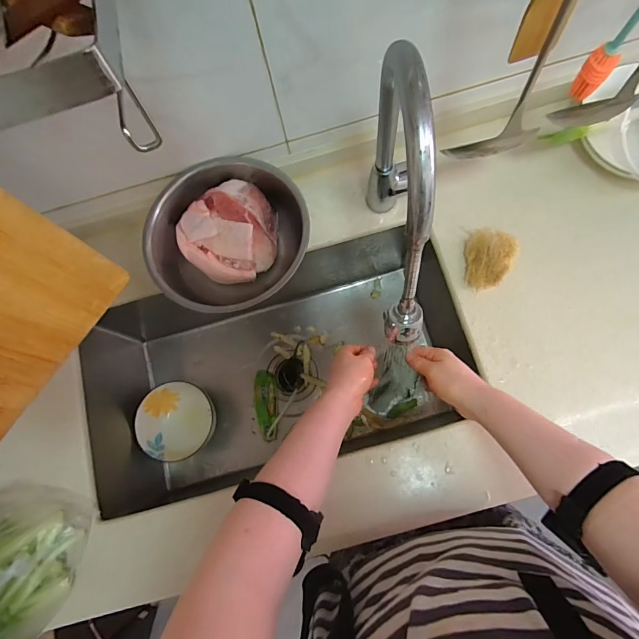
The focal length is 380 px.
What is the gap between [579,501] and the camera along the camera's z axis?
33.5 centimetres

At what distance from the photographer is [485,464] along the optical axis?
533 millimetres

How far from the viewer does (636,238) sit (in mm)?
586

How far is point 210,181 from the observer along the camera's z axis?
61.1cm

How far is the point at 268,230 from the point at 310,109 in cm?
18.4

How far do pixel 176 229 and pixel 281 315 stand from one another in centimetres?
31.7

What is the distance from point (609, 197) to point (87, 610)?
38.58 inches

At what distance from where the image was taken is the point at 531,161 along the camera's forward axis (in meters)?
0.610

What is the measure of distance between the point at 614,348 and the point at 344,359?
408 millimetres

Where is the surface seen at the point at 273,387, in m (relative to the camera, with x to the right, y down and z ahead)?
(-0.100, 0.150, 0.832)

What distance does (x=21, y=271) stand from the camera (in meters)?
0.221

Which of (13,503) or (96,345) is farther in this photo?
(96,345)

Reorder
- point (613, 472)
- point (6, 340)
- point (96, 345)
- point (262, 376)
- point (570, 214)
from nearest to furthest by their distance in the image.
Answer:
1. point (6, 340)
2. point (613, 472)
3. point (570, 214)
4. point (96, 345)
5. point (262, 376)

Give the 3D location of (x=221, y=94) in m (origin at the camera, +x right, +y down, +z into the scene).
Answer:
(-0.137, -0.314, 0.548)

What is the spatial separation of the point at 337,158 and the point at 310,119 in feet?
0.295

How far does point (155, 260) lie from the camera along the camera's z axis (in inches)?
23.00

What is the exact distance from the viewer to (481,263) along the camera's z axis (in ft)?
1.908

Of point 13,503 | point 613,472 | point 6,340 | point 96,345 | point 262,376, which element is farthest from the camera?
point 262,376

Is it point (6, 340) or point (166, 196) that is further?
point (166, 196)

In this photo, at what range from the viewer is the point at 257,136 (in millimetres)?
652

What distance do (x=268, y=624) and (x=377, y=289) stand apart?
66.5 cm

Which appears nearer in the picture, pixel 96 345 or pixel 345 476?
pixel 345 476

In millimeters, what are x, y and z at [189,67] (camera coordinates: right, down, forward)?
(-158, -306, 480)
